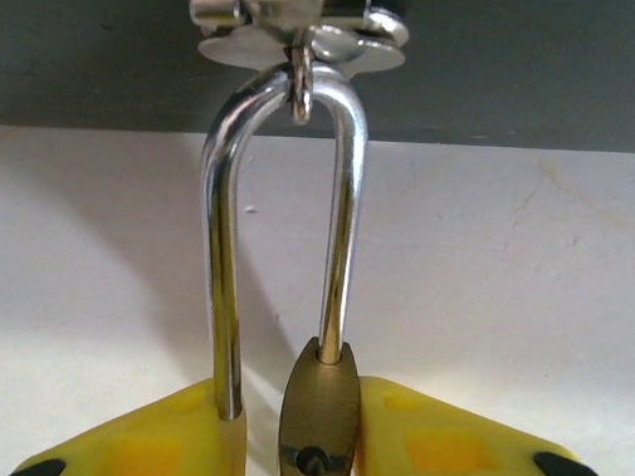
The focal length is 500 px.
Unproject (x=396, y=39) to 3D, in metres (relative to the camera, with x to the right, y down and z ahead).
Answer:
(0.010, -0.025, 0.062)

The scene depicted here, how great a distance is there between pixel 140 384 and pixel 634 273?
11.1 centimetres

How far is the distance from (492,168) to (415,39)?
2.03 inches

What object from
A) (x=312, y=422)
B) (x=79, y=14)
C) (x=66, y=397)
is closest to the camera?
(x=79, y=14)

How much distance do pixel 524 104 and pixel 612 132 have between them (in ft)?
0.07

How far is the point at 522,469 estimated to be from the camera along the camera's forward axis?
0.207 ft

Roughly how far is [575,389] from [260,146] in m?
0.09

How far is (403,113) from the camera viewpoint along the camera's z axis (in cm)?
9.3

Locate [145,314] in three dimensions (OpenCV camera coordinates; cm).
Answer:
(-4.0, 1.8, 11.4)

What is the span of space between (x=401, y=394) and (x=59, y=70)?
0.08 meters

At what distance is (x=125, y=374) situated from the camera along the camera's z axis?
11.4cm

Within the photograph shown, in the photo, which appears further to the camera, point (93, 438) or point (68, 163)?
point (68, 163)

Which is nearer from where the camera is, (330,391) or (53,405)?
(330,391)

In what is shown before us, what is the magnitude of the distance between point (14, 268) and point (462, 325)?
4.19 inches

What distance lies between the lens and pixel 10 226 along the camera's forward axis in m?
0.12

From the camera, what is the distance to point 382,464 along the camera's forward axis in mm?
65

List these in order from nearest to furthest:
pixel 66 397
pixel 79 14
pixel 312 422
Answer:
pixel 79 14, pixel 312 422, pixel 66 397

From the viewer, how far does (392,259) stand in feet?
0.36

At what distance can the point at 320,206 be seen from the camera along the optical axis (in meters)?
0.11

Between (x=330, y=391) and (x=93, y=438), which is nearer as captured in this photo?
(x=93, y=438)

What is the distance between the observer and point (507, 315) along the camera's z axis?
0.11 metres

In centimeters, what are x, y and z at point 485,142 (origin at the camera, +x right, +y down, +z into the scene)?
(3.6, -2.0, 10.7)

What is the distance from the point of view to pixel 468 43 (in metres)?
0.07
